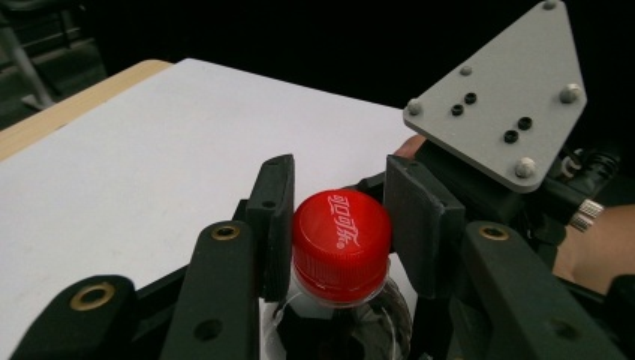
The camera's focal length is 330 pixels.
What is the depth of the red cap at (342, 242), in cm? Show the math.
Physical span ≈ 3.9 cm
Edges: (342, 189), (342, 302)
Span in the image = 302 - 189 = 113 px
Distance from the camera = focal length × physical span / span in the image = 330 × 3.9 / 113 = 11.4 cm
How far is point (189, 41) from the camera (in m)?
1.164
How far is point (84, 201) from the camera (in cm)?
35.2
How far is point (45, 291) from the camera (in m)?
0.278
